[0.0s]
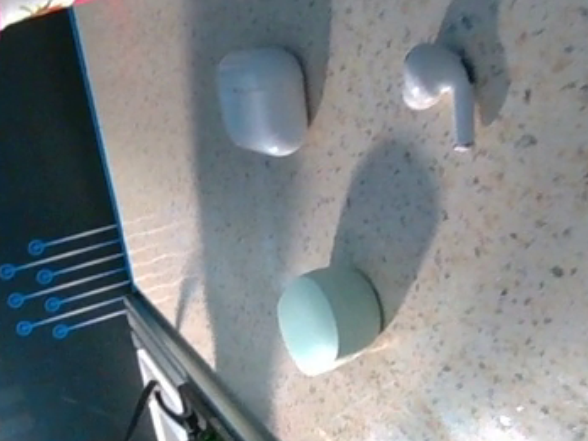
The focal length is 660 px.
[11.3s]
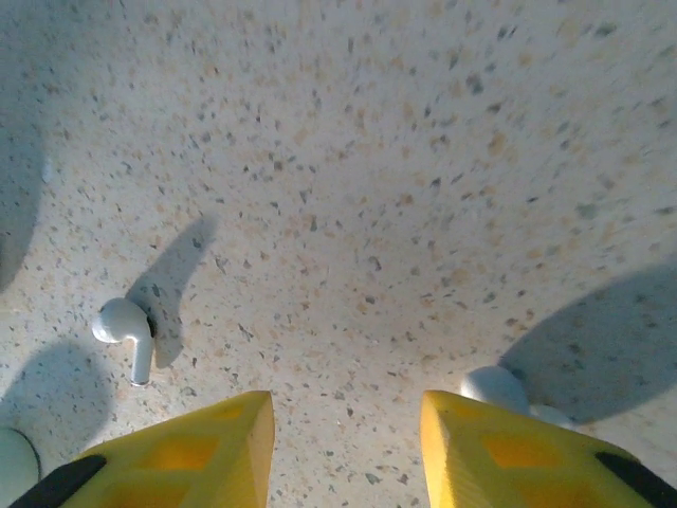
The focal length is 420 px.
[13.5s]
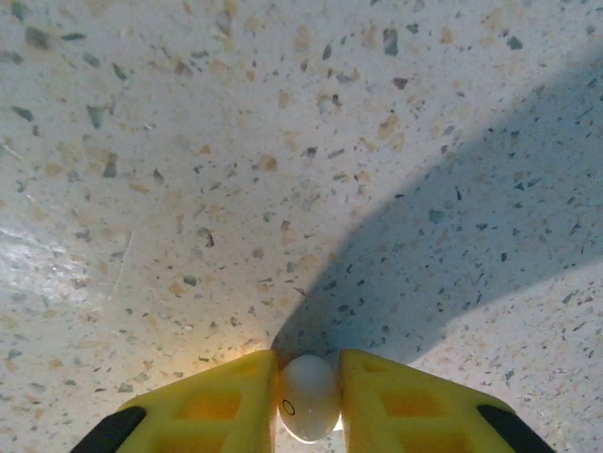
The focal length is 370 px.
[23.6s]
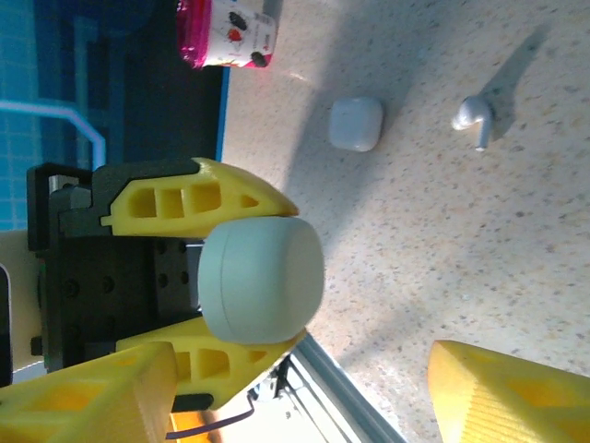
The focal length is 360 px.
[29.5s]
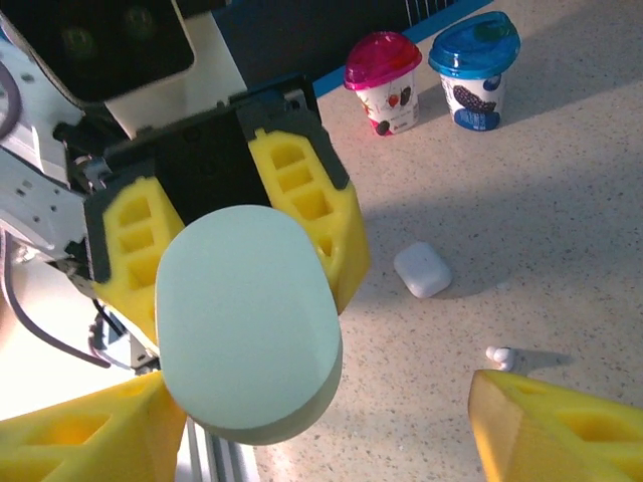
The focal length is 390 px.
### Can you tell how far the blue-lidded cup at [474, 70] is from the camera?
16.7 inches

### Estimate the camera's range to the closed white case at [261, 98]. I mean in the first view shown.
11.0 inches

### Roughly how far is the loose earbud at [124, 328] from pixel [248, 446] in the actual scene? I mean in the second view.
3.7 inches

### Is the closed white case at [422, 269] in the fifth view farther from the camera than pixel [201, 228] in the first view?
no

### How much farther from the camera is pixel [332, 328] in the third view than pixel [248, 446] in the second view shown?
0.9 inches

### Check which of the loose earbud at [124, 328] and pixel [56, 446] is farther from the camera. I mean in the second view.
pixel [56, 446]

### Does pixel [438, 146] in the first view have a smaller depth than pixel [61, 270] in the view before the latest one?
no

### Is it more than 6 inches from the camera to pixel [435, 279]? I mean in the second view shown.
no

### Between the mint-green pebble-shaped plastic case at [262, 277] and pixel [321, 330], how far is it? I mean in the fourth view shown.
11.5 inches

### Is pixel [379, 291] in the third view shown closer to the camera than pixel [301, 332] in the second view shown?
yes

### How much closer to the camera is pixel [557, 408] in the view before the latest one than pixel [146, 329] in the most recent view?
1.8 inches

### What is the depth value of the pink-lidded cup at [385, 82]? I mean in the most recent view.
18.8 inches

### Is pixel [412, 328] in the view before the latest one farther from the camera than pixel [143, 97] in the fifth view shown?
yes

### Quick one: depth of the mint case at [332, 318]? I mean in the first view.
10.3 inches

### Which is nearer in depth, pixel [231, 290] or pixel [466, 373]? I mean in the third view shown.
pixel [231, 290]

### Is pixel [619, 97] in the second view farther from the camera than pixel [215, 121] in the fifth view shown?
no

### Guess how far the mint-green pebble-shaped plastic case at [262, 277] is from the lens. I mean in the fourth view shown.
4.2 inches

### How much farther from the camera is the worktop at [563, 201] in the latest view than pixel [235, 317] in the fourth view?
11.6 inches

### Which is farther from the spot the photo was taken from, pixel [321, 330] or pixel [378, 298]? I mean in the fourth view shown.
pixel [321, 330]

